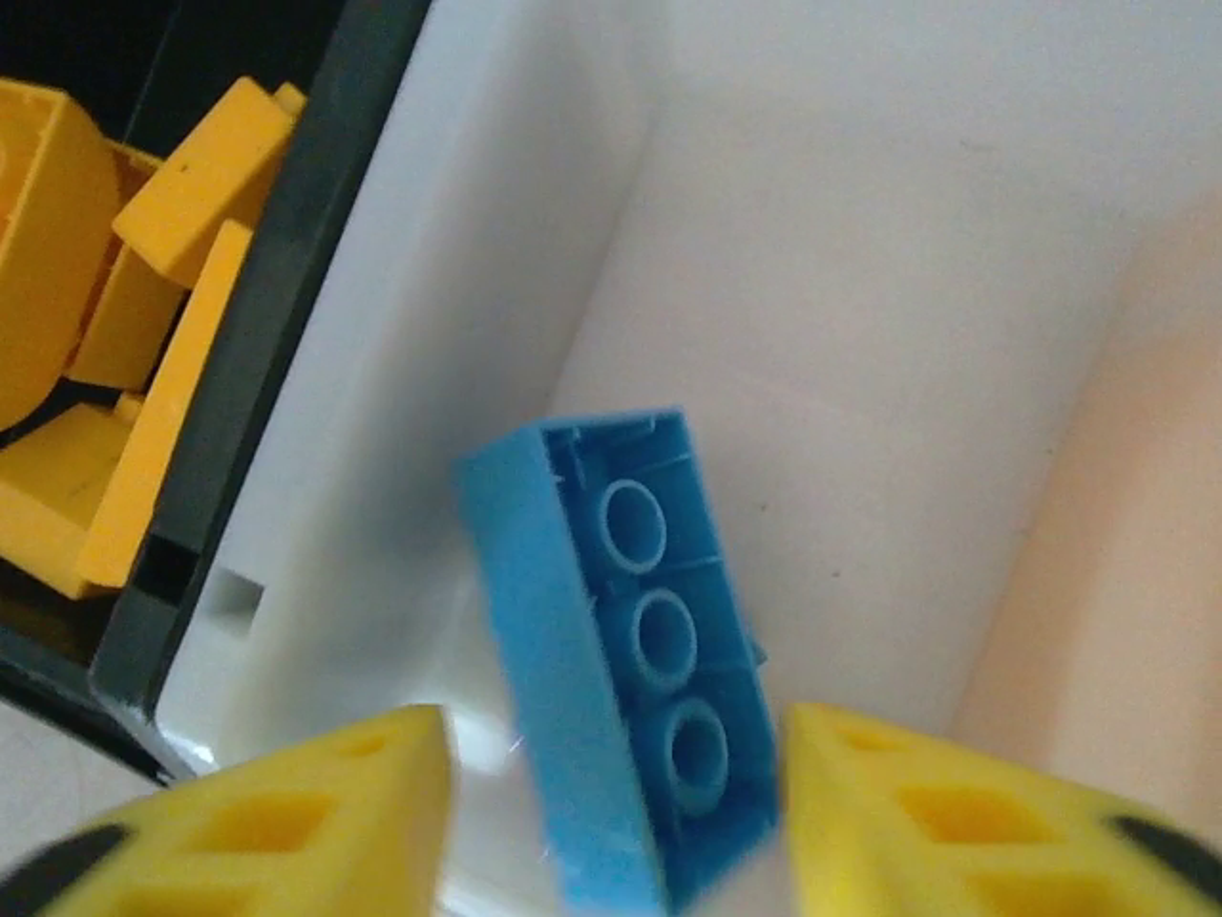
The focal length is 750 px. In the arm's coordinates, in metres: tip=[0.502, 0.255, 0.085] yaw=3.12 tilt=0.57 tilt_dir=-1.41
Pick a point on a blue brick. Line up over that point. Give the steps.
Blue brick: pixel (619, 648)
Going straight down, the gripper lands at: (616, 738)
Error right in the image ~ 0.000 m
Error up in the image ~ 0.010 m
Image right, in the arm's axes = (cos(yaw), sin(yaw)) = (cos(3.12), sin(3.12)) = (-1.000, 0.022)
Image up, in the arm's axes = (-sin(yaw), cos(yaw)) = (-0.022, -1.000)
Move = error right * image right + error up * image up = 0.000 * (-1.000, 0.022) + 0.010 * (-0.022, -1.000) = (0.000, -0.010) m
Goal = tip + move = (0.502, 0.255) + (0.000, -0.010) = (0.502, 0.245) m
Distance to move = sqrt(0.000**2 + (-0.010)**2) = 0.010 m
Lined up to begin with (within 0.02 m)? 0.010 < 0.02, so yes
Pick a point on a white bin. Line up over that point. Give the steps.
White bin: pixel (839, 249)
Going straight down, the gripper lands at: (616, 738)
Error right in the image ~ 0.040 m
Error up in the image ~ 0.083 m
Image right, in the arm's axes = (cos(yaw), sin(yaw)) = (cos(3.12), sin(3.12)) = (-1.000, 0.022)
Image up, in the arm's axes = (-sin(yaw), cos(yaw)) = (-0.022, -1.000)
Move = error right * image right + error up * image up = 0.040 * (-1.000, 0.022) + 0.083 * (-0.022, -1.000) = (-0.042, -0.082) m
Goal = tip + move = (0.502, 0.255) + (-0.042, -0.082) = (0.460, 0.173) m
Distance to move = sqrt((-0.042)**2 + (-0.082)**2) = 0.092 m
Lined up to begin with (within 0.02 m)? 0.092 >= 0.02, so no
